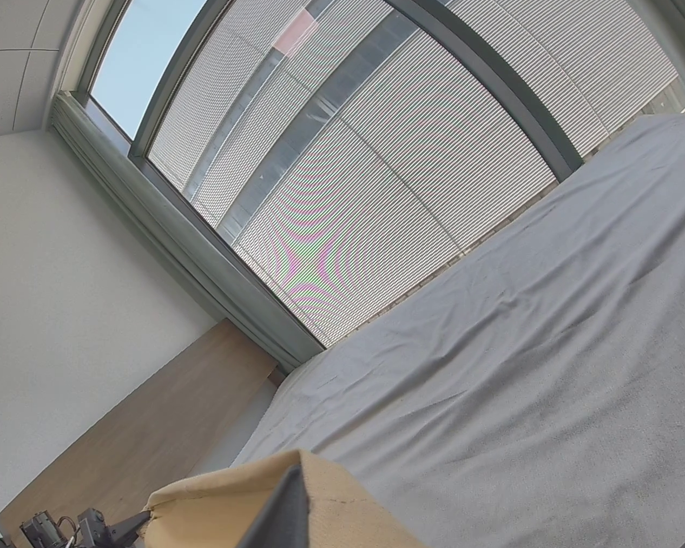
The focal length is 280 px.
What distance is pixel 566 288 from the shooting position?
0.437 m

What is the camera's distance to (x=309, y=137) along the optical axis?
3.925 ft

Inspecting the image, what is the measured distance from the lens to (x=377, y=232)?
125.2cm

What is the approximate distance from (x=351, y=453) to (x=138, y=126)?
1.957 metres

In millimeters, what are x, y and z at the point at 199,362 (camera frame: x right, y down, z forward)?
(-667, 402, 1162)

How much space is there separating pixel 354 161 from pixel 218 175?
726mm

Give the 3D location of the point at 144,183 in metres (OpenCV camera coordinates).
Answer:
(-1.053, -0.525, 1.292)

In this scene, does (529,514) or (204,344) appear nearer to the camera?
(529,514)

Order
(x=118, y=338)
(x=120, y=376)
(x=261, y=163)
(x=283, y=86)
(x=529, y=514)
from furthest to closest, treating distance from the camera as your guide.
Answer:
(x=261, y=163), (x=283, y=86), (x=118, y=338), (x=120, y=376), (x=529, y=514)

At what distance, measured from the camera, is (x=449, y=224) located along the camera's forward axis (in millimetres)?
1163

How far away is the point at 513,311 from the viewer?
20.36 inches

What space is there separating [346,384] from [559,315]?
2.001 feet

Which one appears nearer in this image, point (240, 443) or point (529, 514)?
point (529, 514)

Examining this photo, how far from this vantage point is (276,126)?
1.217 metres

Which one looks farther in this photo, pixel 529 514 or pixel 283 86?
pixel 283 86

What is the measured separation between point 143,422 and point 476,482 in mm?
1109

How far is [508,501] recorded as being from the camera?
219mm

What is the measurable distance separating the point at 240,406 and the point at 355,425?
2.630 ft

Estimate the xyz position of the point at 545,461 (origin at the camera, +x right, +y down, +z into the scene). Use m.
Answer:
(0.231, 0.194, 0.231)

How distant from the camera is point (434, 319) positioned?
76.6cm

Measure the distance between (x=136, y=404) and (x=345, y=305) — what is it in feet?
3.416

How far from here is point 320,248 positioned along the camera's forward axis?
134.7 centimetres

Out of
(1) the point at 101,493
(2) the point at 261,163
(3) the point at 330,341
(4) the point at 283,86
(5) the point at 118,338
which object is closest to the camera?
(1) the point at 101,493
